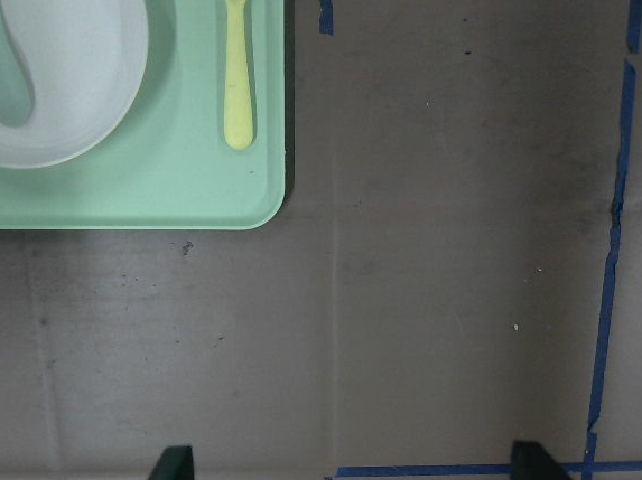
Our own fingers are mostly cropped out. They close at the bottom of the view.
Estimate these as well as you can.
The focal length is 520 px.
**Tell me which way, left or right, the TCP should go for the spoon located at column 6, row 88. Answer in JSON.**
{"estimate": "left"}

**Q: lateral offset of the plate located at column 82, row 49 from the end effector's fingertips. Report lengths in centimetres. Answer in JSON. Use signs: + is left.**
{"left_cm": 18.7}

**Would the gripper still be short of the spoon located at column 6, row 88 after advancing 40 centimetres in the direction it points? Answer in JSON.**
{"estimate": false}

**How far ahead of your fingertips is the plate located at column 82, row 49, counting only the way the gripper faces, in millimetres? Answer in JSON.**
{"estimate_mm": 252}

